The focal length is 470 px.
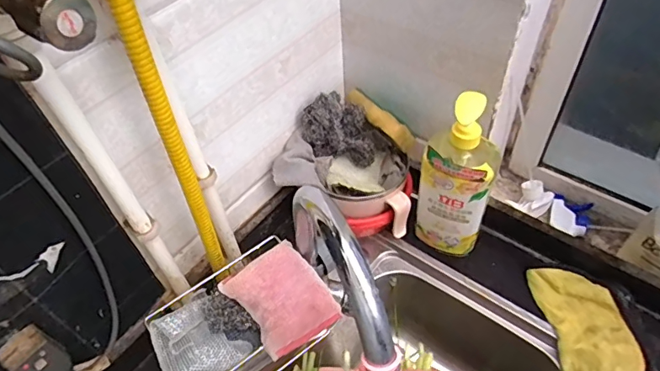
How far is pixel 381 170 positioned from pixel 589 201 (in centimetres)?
33.5

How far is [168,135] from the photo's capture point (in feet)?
1.426

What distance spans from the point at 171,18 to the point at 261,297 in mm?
299

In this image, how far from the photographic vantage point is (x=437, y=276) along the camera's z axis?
695 millimetres

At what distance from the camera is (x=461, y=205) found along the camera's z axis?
0.629m

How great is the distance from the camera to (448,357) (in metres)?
0.775

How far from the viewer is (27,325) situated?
1.537 ft

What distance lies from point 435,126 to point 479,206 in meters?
0.145

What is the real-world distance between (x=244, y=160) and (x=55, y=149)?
26.3cm

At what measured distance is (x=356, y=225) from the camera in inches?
27.51

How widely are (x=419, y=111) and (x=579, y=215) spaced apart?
11.81 inches

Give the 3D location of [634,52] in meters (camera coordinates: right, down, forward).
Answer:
(0.641, -0.279, 0.997)

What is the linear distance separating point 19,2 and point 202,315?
0.349 metres

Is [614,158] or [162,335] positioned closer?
[162,335]

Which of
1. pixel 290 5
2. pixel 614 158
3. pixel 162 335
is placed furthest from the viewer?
pixel 614 158

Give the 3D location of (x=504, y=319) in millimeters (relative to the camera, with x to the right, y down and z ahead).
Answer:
(244, 187, 649)

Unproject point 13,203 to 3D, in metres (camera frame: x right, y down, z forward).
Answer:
(-0.284, 0.016, 0.424)

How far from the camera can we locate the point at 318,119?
690 millimetres

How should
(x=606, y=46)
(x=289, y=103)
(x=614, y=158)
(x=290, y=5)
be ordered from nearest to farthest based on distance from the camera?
1. (x=290, y=5)
2. (x=289, y=103)
3. (x=614, y=158)
4. (x=606, y=46)

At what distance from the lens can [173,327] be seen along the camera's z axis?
0.493m

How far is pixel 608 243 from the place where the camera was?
2.350ft

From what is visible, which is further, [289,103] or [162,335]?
[289,103]

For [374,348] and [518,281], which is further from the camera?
[518,281]
